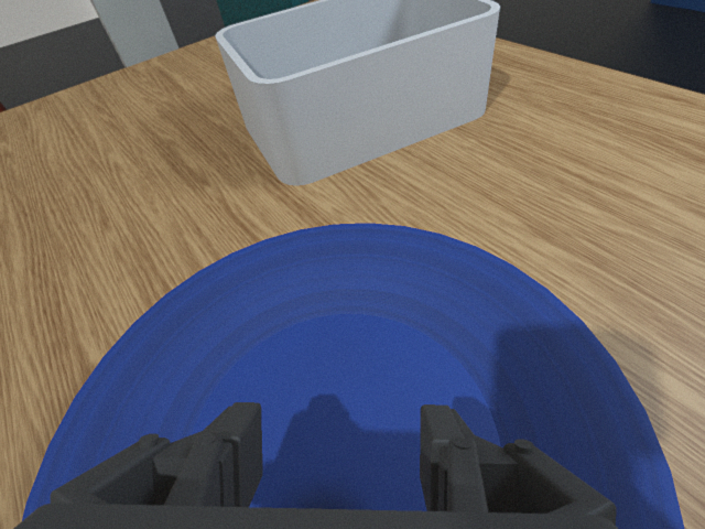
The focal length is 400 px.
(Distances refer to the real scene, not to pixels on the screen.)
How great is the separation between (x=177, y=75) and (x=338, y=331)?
1.324 feet

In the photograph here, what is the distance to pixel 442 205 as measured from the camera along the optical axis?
0.260m

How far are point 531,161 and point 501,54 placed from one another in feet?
0.592

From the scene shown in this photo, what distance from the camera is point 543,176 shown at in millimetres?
268

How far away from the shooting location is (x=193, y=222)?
0.278 meters

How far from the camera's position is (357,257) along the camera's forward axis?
8.55 inches

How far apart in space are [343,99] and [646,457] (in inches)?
9.35

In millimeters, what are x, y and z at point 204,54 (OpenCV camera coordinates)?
(-181, -257, 489)

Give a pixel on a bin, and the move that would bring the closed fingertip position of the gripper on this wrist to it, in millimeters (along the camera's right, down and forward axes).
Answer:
[360, 87], offset (9, -172, 132)

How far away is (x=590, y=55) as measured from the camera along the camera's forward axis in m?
1.997

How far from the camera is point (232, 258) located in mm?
218

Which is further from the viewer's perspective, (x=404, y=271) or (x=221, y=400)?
(x=404, y=271)

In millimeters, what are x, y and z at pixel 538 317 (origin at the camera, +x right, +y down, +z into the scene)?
(82, 24, 176)

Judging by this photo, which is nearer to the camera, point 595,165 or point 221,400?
point 221,400

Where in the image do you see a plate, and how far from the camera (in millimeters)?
[368,373], 184 millimeters

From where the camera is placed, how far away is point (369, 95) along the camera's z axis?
26.7cm

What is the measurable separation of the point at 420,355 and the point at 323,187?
0.488ft

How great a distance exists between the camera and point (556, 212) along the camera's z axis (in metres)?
0.244

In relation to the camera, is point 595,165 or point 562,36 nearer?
point 595,165
